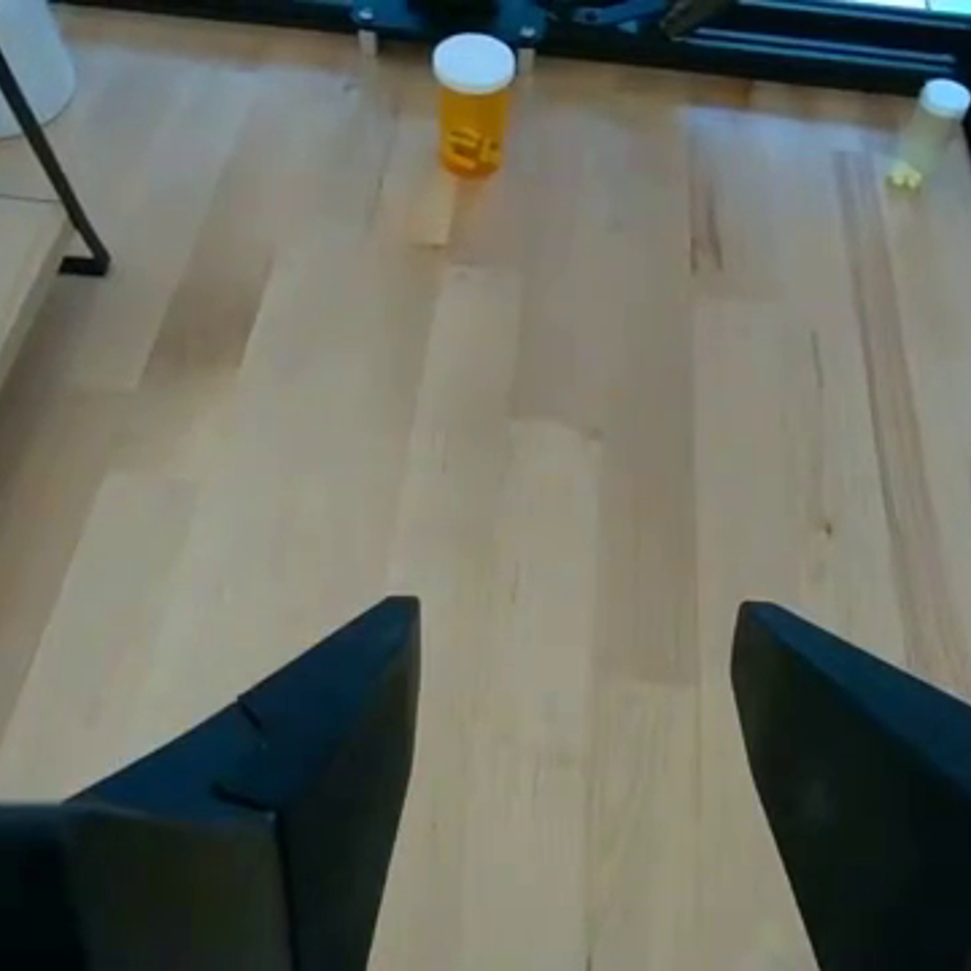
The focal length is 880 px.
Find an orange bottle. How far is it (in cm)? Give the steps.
Position in the image: (473, 55)
Edge pixels: (440, 105), (508, 105)
Apparent size = 508 - 440 = 68 px
Physical size ~ 3.8 cm
Depth = focal length * physical size / apparent size = 880 * 3.8 / 68 = 49.2 cm
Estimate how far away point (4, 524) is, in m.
0.40
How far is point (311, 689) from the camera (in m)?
0.08
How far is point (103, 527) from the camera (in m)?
0.40
